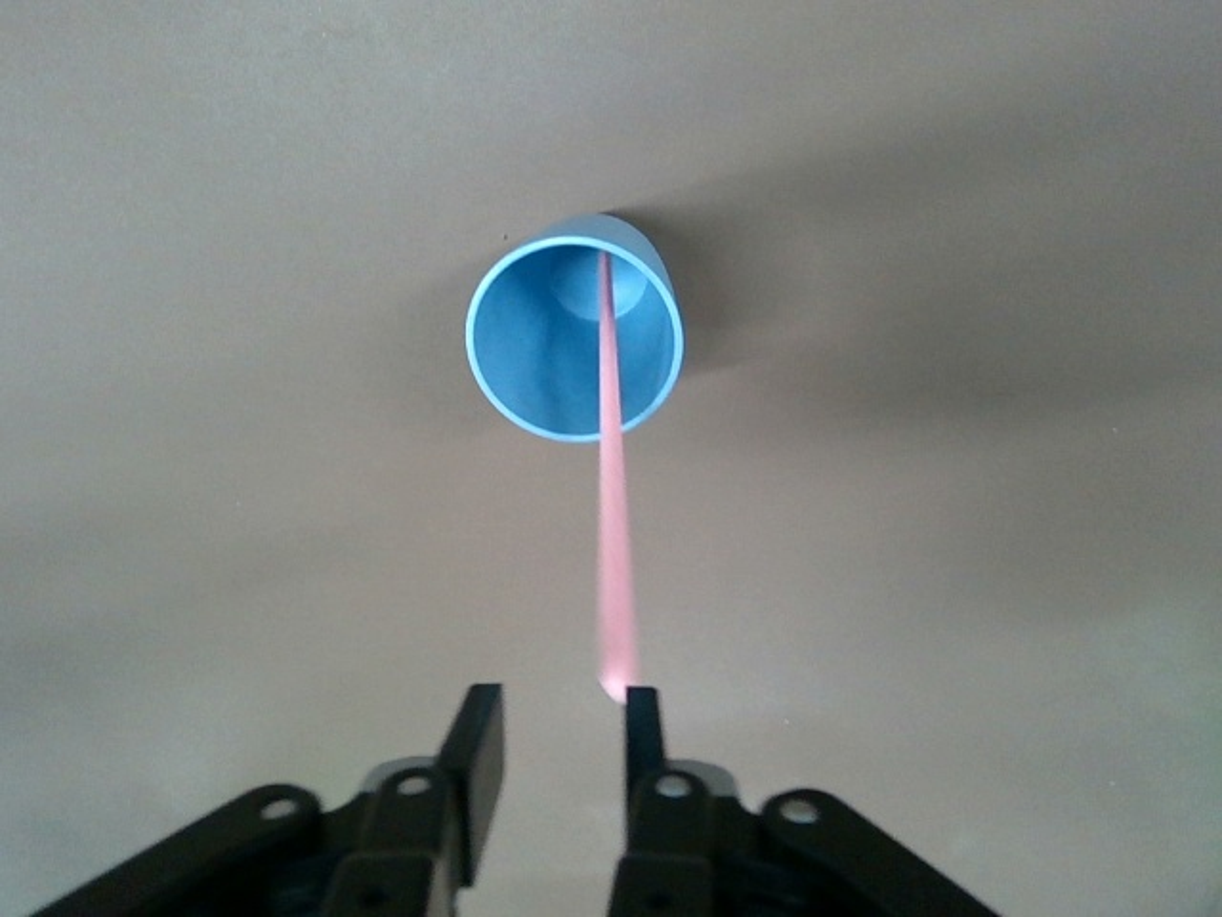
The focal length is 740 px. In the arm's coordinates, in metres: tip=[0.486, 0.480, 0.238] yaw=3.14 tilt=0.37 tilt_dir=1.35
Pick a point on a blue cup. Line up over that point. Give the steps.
Blue cup: at (531, 319)
Spot straight below the gripper: (628, 360)
Error right in the picture ≈ -0.040 m
Error up in the picture ≈ 0.035 m
Picture right, in the arm's axes = (cos(yaw), sin(yaw)) = (cos(3.14), sin(3.14)) = (-1.000, 0.002)
Picture up, in the arm's axes = (-sin(yaw), cos(yaw)) = (-0.002, -1.000)
Move = error right × picture right + error up × picture up = -0.040 × (-1.000, 0.002) + 0.035 × (-0.002, -1.000) = (0.040, -0.035) m
Goal = tip + move = (0.486, 0.480) + (0.040, -0.035) = (0.526, 0.445) m
Distance to move = √(0.040² + (-0.035)²) = 0.053 m
Lined up before the move (within 0.02 m)? 0.053 ≥ 0.02, so no
